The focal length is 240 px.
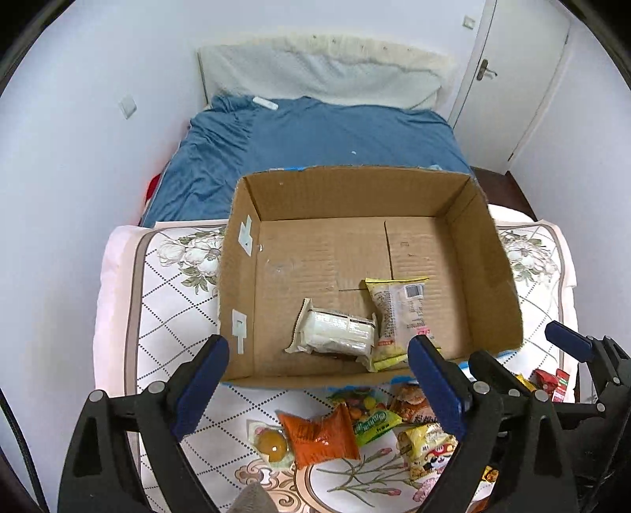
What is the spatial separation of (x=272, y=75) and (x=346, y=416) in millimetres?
1547

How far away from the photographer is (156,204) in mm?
780

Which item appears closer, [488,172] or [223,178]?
[223,178]

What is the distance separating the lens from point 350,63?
3.290 ft

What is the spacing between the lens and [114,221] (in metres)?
0.62

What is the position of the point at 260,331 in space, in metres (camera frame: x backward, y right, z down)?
(-0.315, -0.077, 0.087)

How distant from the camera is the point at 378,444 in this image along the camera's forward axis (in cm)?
24.4

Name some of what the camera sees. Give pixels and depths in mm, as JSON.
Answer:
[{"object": "yellow snack bag", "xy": [427, 446], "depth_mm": 223}, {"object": "yellow-edged packet", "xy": [398, 315], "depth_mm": 283}, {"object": "orange pack", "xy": [322, 436], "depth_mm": 234}, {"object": "white packet", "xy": [335, 334], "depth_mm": 282}, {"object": "blue sheet", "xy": [315, 138], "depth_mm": 1023}, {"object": "green candy bag", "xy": [366, 414], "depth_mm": 255}]

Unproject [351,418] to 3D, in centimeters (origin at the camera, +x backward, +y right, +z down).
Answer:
(-25.3, 4.2, 18.3)

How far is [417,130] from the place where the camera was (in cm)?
108.1

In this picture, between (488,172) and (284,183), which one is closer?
(284,183)

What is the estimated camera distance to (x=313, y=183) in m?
0.32

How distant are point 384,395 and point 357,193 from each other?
0.28 meters

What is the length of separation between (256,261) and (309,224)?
10.1 cm

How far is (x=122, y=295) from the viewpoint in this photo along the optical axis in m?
0.30

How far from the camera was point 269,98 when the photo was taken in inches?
46.24

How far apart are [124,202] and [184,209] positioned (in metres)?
0.25
